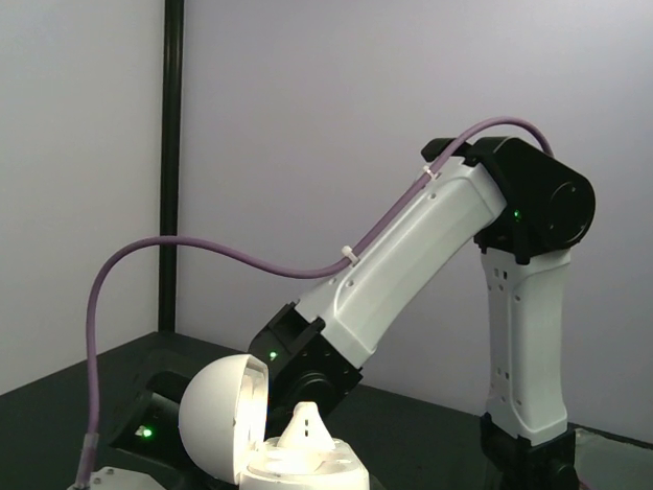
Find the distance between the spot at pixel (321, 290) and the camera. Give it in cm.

35.2 centimeters, roughly.

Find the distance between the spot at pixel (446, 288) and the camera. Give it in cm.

82.5 centimeters, roughly.

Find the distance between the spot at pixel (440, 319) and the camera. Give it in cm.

83.6 centimeters, roughly.

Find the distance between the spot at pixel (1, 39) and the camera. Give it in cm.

64.6 centimeters, roughly.

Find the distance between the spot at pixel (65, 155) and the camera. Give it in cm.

77.3 centimeters, roughly.

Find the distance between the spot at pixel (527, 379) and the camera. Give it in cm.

42.7 centimeters, roughly.

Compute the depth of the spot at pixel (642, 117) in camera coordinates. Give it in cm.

About 70.3 centimeters from the camera.

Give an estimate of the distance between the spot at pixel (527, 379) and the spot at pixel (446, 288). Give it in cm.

Roughly 40.2 centimeters.

